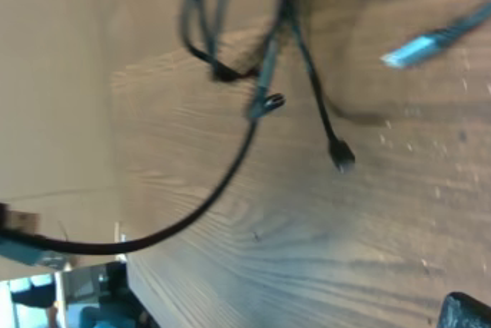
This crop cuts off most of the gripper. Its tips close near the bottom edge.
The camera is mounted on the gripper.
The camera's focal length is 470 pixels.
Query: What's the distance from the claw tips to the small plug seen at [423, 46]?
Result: 204 millimeters
